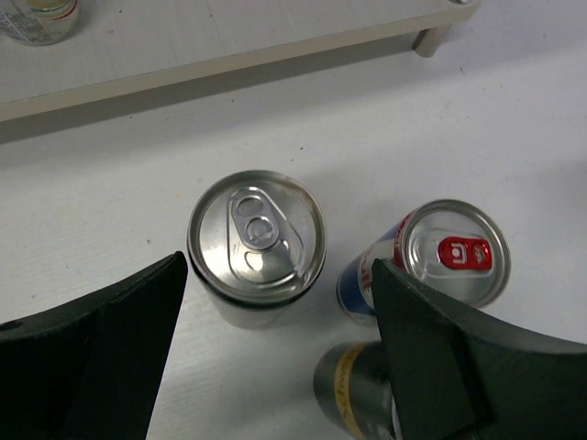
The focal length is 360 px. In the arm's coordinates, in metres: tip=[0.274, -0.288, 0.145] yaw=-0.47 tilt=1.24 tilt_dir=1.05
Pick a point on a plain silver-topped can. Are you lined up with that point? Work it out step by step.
Plain silver-topped can: pixel (257, 238)
Going straight down, the gripper lands at: (277, 264)
Error right in the picture ≈ -0.009 m
Error up in the picture ≈ 0.007 m
Picture right, in the arm's axes = (cos(yaw), sin(yaw)) = (cos(-0.47), sin(-0.47)) = (0.892, -0.453)
Picture up, in the arm's axes = (-sin(yaw), cos(yaw)) = (0.453, 0.892)
Move = error right × picture right + error up × picture up = -0.009 × (0.892, -0.453) + 0.007 × (0.453, 0.892) = (-0.005, 0.010) m
Goal = tip + move = (0.274, -0.288) + (-0.005, 0.010) = (0.269, -0.278) m
Distance to move = √((-0.005)² + 0.010²) = 0.011 m
Lined up (within 0.02 m)? 0.011 < 0.02, so yes
